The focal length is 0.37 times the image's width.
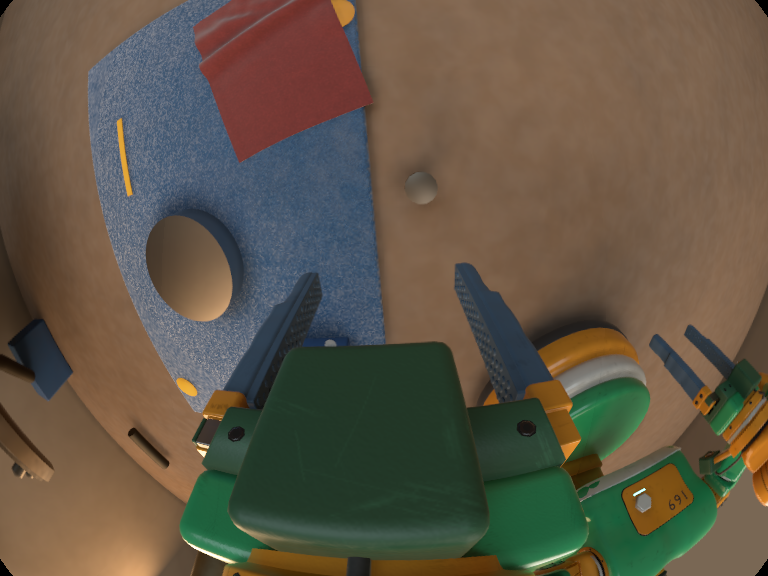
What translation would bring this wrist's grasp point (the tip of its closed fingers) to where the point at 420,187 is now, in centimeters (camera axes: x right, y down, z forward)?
(4.5, -12.5, 18.0)

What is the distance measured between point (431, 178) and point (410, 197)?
38 millimetres

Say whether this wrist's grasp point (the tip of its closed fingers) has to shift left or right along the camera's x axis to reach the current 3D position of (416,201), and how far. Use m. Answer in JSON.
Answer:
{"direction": "right", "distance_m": 0.041}

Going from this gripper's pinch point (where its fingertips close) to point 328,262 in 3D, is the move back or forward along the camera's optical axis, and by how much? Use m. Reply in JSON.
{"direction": "forward", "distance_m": 0.271}

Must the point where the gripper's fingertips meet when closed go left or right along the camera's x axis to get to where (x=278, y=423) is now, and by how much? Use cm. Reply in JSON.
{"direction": "left", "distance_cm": 1.7}

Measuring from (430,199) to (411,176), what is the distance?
0.040m

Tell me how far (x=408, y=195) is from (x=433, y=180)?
0.039 metres

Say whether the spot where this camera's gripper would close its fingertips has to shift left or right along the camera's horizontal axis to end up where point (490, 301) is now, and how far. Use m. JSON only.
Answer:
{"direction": "right", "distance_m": 0.046}

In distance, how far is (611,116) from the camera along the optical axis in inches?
12.36

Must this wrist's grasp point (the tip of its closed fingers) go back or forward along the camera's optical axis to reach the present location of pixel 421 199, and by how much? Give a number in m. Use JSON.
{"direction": "forward", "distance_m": 0.190}

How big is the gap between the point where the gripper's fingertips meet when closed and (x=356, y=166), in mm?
265

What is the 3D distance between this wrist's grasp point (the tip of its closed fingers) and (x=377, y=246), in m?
0.280

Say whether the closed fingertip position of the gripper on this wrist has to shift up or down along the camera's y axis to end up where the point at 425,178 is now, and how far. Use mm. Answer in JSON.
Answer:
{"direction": "up", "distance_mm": 137}

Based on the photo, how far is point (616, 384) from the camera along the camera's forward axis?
350 millimetres

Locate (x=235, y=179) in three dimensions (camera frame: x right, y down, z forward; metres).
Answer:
(-0.230, -0.168, 0.376)

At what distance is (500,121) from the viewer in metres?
0.345

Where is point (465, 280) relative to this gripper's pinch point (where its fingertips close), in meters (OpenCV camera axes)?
(0.040, 0.001, -0.027)

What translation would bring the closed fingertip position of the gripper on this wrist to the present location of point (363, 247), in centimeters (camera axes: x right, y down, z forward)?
(-3.3, -5.7, 25.9)

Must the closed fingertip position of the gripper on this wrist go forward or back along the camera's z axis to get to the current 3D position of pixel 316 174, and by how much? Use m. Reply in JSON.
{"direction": "forward", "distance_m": 0.208}

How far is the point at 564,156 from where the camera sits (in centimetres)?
36.0
